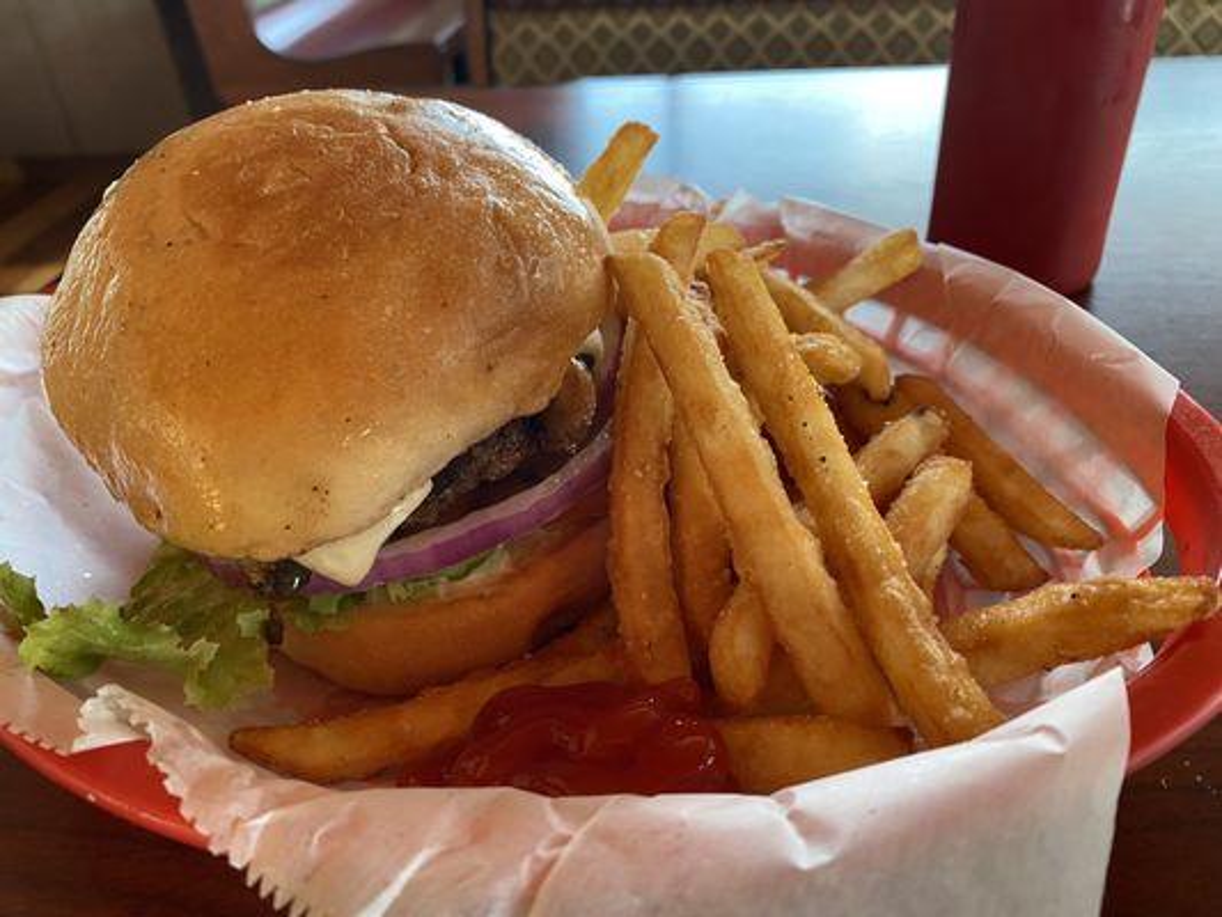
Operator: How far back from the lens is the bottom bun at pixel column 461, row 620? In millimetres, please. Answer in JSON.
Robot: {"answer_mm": 355}
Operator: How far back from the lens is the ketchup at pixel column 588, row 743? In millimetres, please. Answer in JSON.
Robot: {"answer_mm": 314}
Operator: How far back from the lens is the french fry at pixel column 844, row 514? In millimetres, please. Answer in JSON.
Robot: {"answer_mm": 311}
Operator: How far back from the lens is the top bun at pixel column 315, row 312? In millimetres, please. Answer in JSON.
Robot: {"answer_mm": 320}
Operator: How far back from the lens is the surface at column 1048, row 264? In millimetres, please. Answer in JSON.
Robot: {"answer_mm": 462}
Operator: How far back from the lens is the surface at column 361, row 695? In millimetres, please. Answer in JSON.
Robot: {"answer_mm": 371}
